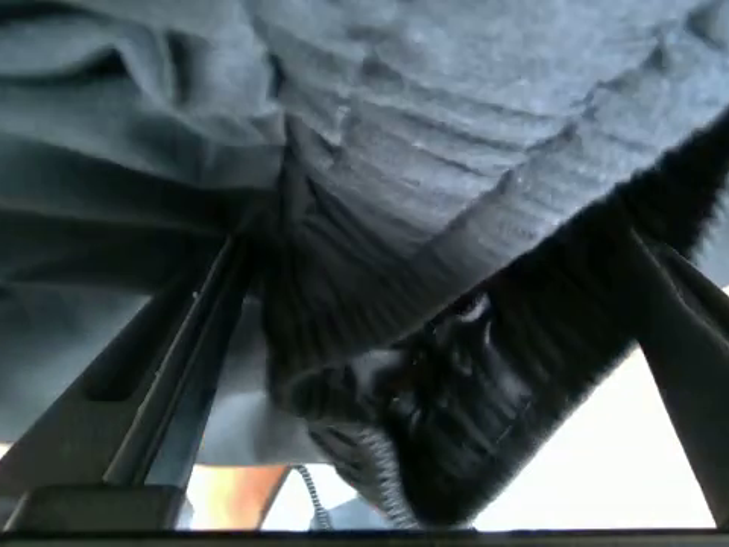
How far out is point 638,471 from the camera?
4.226 feet

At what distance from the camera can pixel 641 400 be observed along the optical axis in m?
1.33

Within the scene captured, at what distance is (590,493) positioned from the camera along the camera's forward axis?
4.153ft

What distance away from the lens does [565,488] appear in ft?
4.15

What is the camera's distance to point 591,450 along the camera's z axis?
1289 mm

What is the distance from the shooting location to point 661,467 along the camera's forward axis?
129.7 cm

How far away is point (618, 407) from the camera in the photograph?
133.0 cm
